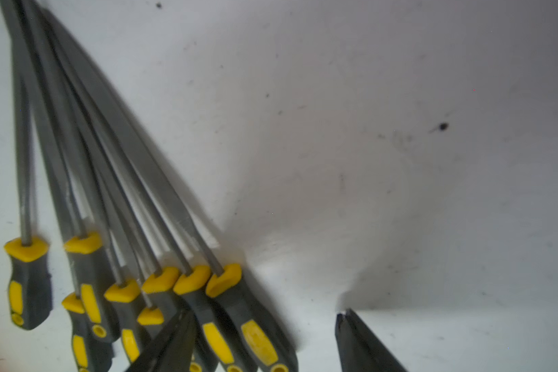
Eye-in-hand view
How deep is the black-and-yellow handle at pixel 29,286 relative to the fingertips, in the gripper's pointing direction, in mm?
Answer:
Estimated 30 millimetres.
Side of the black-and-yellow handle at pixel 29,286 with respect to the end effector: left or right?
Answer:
I'm going with left.
